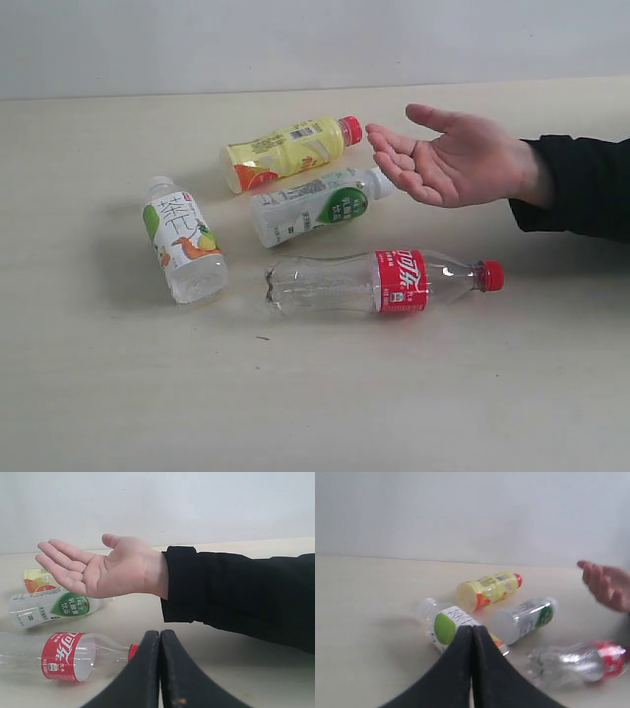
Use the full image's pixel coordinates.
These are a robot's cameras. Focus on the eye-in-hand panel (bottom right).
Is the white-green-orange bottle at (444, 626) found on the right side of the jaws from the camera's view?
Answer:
no
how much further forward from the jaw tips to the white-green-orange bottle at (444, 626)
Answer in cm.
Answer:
22.1 centimeters
